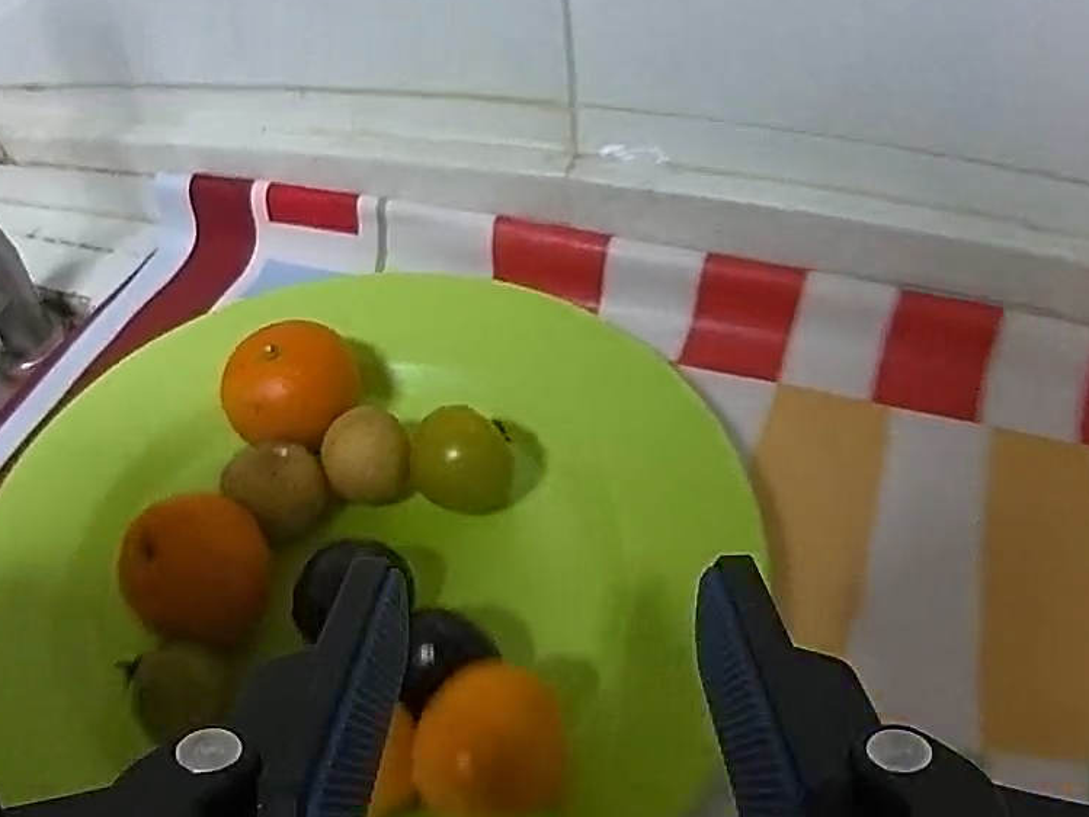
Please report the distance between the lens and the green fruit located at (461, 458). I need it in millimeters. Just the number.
228
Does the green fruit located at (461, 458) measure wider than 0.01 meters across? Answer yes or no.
yes
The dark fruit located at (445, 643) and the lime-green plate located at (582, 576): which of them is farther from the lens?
lime-green plate
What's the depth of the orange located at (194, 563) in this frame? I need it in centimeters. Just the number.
19.2
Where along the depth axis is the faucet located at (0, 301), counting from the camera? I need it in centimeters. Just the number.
31.1
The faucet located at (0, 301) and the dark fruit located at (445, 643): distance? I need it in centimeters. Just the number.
24.8
